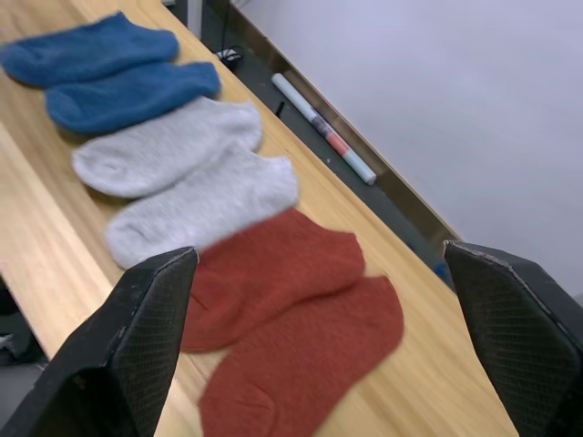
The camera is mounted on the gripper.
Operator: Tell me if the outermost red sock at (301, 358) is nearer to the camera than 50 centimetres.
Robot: yes
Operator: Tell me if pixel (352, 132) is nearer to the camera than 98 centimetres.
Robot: no
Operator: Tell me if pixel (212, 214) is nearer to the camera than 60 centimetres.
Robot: yes
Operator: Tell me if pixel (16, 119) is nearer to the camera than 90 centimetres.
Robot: yes
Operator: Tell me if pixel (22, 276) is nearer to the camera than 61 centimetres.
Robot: yes
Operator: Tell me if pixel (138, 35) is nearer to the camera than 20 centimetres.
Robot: no
